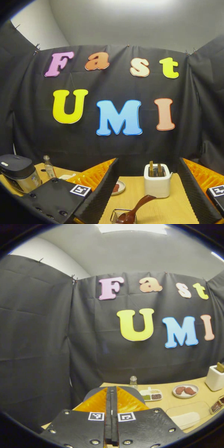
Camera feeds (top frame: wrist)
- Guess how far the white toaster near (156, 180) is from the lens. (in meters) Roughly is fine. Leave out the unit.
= 0.43
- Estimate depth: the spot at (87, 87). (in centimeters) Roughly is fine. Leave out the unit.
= 108
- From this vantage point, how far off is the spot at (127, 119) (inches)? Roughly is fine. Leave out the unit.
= 40
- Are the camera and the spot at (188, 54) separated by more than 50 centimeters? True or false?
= true
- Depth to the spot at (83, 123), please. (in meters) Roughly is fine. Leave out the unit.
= 1.01
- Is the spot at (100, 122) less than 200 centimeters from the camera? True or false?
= true
